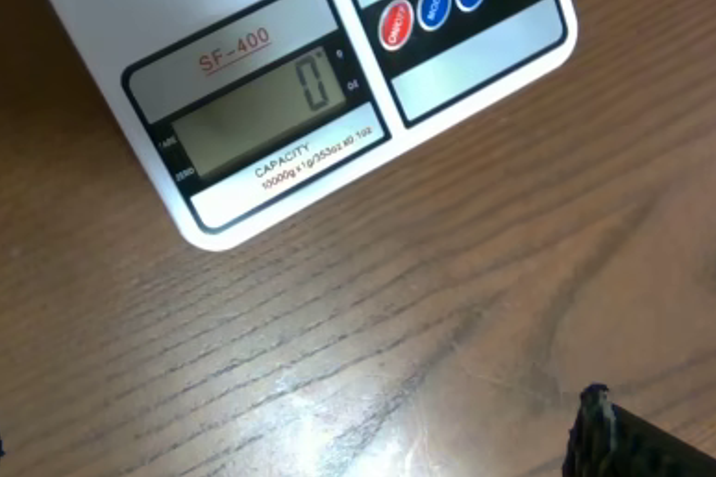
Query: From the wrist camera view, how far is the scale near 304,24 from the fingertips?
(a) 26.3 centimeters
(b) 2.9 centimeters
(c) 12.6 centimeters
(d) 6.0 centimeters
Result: (c) 12.6 centimeters
